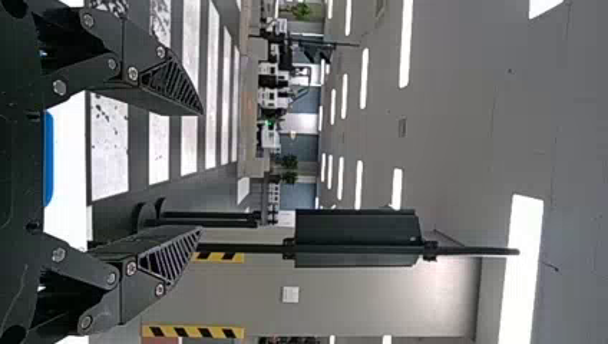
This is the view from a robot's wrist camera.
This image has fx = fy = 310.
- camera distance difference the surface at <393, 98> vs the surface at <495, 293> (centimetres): 262
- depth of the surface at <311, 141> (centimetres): 1272
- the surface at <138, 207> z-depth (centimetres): 235
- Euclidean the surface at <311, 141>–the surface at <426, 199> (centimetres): 932
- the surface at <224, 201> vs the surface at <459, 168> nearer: surface at <459, 168>
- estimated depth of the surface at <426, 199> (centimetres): 360
